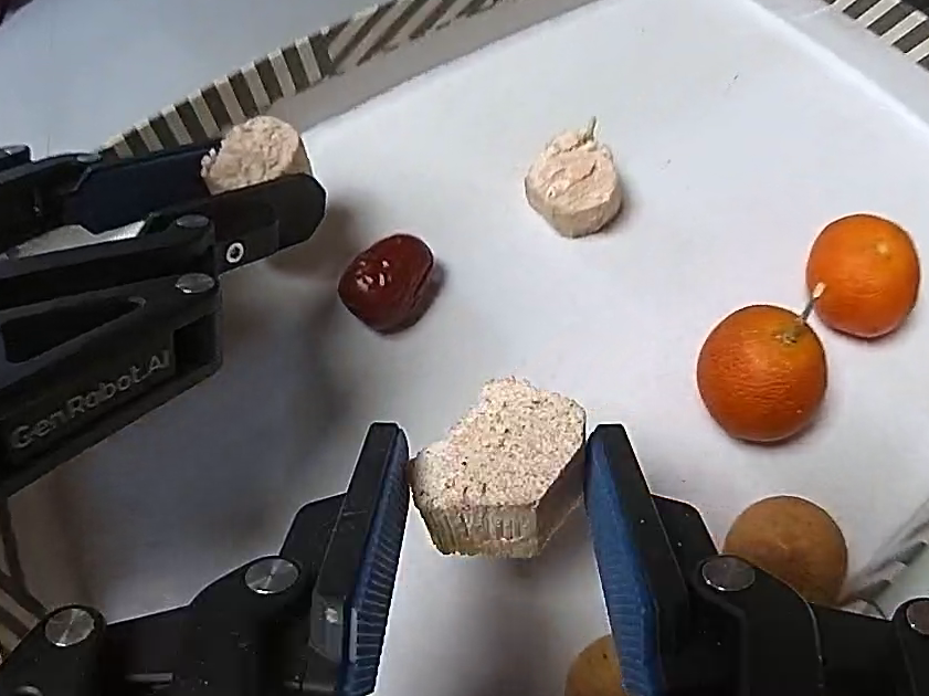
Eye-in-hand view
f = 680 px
Nudge the orange seen at (763, 368) a little leftward in the picture: are the dark red fruit seen at (382, 283) and the orange seen at (763, 368) then closer together or further apart?
1. further apart
2. closer together
2. closer together
Ranking the objects by how close they appear to the image's bottom edge, closest first, does the beige cut chunk seen at (493, 488) rank above the dark red fruit seen at (382, 283)?
1. yes
2. no
1. yes
Between the claim that the orange seen at (763, 368) is further left than the dark red fruit seen at (382, 283) and the claim that the dark red fruit seen at (382, 283) is further left than the orange seen at (763, 368), which is correct, the first claim or the second claim?
1. the second claim
2. the first claim
1. the second claim
Moving at the same steady speed straight from the camera, which could the gripper reach first, the beige cut chunk seen at (493, 488) or the dark red fruit seen at (382, 283)?
1. the dark red fruit
2. the beige cut chunk
2. the beige cut chunk
When painting this scene from back to front, would the dark red fruit seen at (382, 283) be painted before the beige cut chunk seen at (493, 488)?
1. yes
2. no
1. yes
